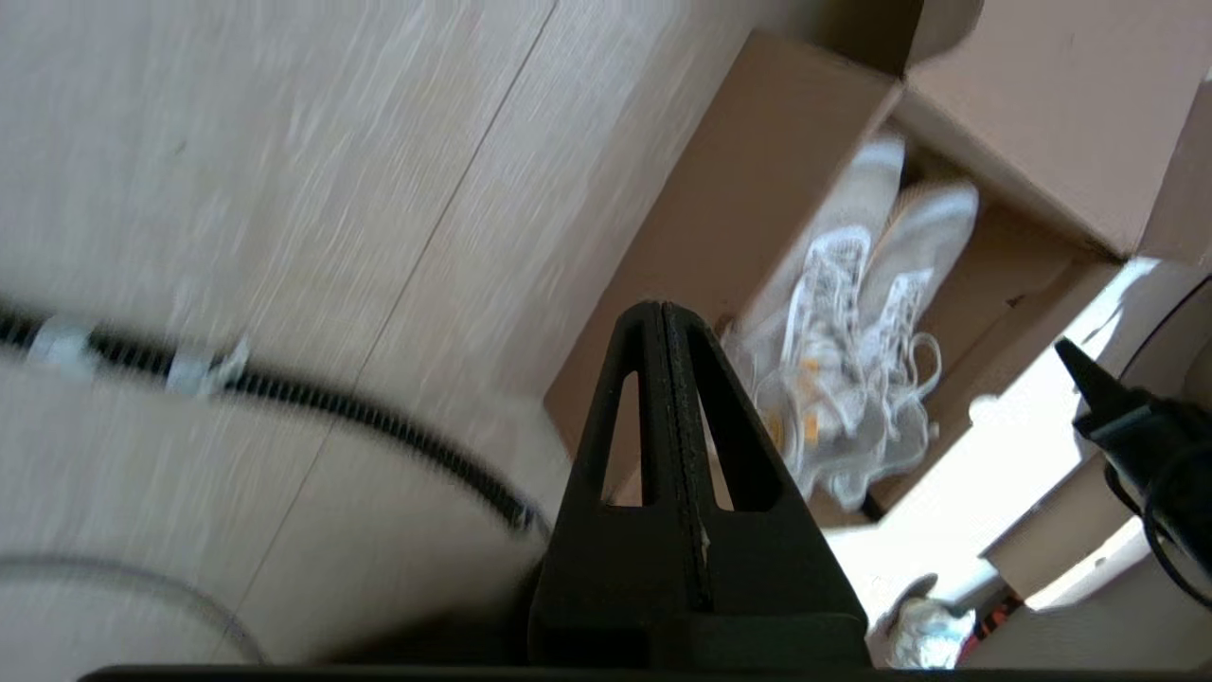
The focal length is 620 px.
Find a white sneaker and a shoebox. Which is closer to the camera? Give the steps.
White sneaker: at (915, 257), depth: about 46.1 cm
Shoebox: at (1042, 96), depth: about 34.0 cm
Compare the depths: 34.0 < 46.1
Closer: shoebox
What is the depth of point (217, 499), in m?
0.43
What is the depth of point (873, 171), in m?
0.40
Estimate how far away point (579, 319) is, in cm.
45.9
